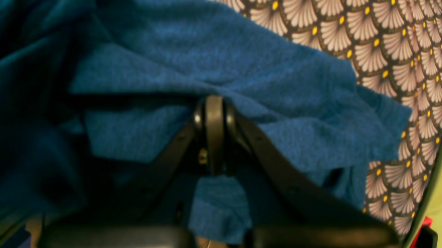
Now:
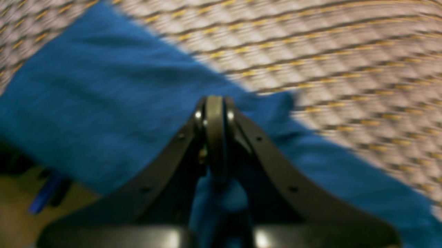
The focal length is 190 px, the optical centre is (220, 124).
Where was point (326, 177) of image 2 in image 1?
[211, 54]
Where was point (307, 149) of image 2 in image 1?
[175, 14]
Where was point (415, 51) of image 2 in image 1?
out of view
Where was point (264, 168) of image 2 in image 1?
on the gripper
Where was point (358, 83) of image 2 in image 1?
out of view
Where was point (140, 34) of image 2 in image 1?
out of view
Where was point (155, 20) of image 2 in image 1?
out of view
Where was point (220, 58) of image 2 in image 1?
out of view
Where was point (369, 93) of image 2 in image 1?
out of view
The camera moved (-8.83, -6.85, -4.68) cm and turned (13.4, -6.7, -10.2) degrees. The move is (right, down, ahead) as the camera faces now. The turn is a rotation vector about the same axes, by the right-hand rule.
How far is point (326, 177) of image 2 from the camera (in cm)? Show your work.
Same point in image 1: (211, 54)
Lens distortion: small
Without the rotation = (211, 54) rotated by (-13.4, 6.7, 10.2) degrees = (241, 102)
Shift in x = 241 − 326 = -85 px
Pixels from centre = 241 − 220 = 21 px
Depth = (focal length × move right − pixels from centre × move ahead) / shift = (190 × (-8.83) − 21 × (-4.68)) / (-85) = (-1677.7 − (-98.28)) / (-85) = -1579.42 / (-85) = 18.6 cm
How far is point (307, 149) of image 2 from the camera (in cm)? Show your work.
Same point in image 1: (175, 14)
Lens distortion: small
Without the rotation = (175, 14) rotated by (-13.4, 6.7, 10.2) degrees = (215, 65)
Shift in x = 215 − 307 = -92 px
Pixels from centre = 215 − 220 = -5 px
Depth = (focal length × move right − pixels from centre × move ahead) / shift = (190 × (-8.83) − (-5) × (-4.68)) / (-92) = (-1677.7 − 23.4) / (-92) = -1701.1 / (-92) = 18.5 cm
